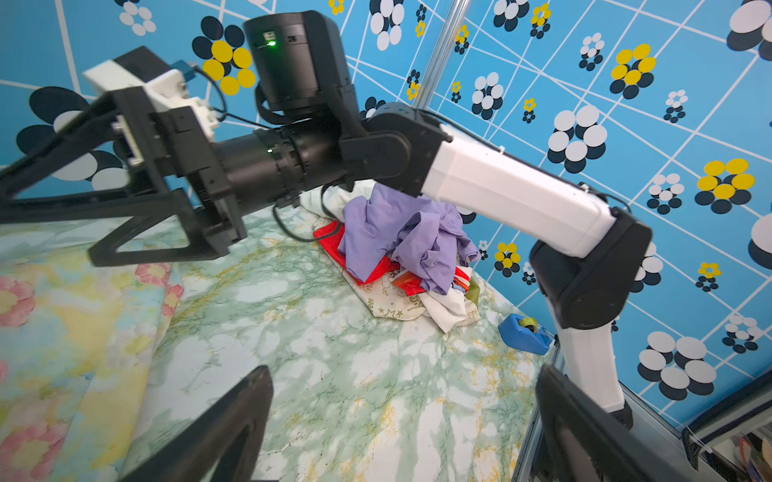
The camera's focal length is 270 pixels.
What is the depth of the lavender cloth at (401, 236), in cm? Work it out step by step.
True span ~ 31.4 cm
Edge pixels: (346, 226), (478, 251)
Apparent span = sqrt((478 - 346)**2 + (251 - 226)**2) = 134 px
Depth = focal length * true span / apparent span = 270 * 31.4 / 134 = 63.3 cm
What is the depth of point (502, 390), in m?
0.525
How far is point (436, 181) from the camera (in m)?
0.249
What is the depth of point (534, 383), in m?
0.571
